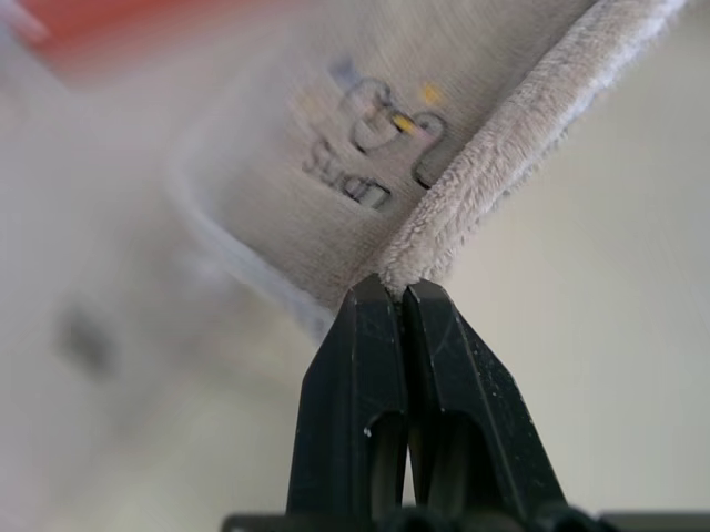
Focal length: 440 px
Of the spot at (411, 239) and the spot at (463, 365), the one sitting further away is the spot at (411, 239).
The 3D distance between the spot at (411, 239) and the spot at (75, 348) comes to 23.6 centimeters.
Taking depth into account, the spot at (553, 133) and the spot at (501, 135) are 1.2 centimeters apart.
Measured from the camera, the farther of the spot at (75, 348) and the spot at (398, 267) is the spot at (75, 348).
